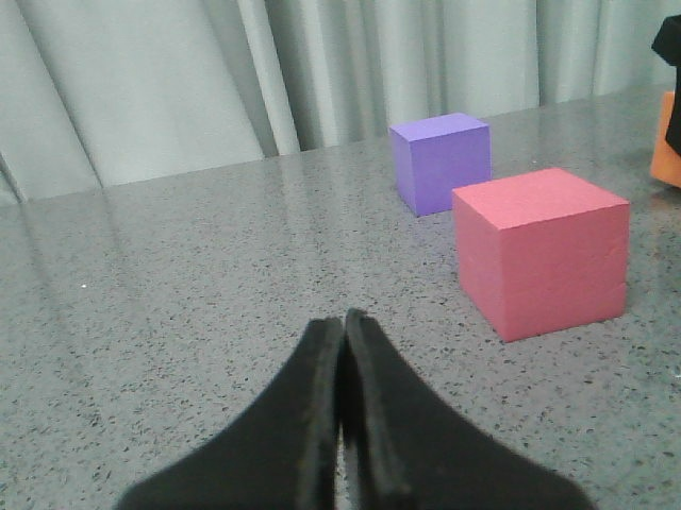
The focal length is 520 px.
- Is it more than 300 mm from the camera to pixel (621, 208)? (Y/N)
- N.
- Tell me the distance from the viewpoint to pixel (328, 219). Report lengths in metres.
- Approximately 0.421 m.
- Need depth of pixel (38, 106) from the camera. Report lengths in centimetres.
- Approximately 57.3 cm.
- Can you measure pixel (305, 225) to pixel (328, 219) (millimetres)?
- Approximately 19 mm.
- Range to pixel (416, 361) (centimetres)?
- Approximately 24.1 cm.
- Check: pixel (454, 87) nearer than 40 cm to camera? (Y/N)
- N.
